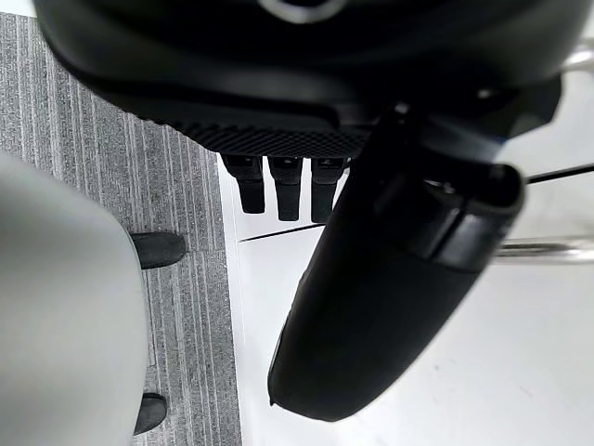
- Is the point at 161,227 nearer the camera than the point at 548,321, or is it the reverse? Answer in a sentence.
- The point at 548,321 is nearer the lens.
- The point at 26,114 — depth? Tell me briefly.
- Close to 45.3 cm.
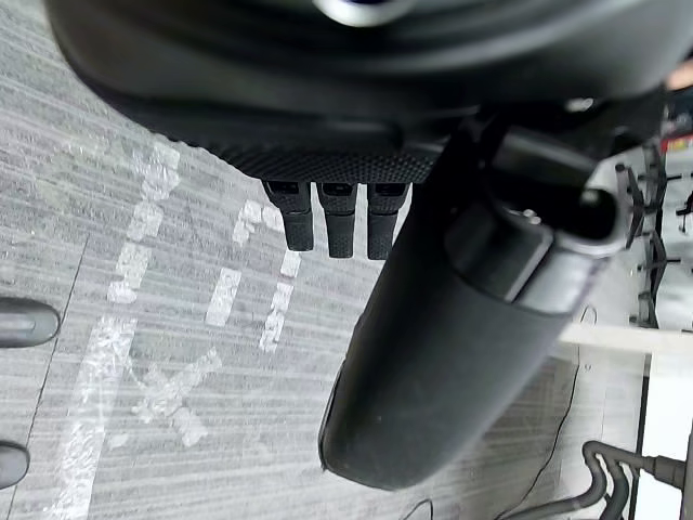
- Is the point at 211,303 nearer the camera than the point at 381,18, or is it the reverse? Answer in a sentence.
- The point at 381,18 is nearer the lens.
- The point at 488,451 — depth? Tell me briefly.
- Close to 125.5 cm.
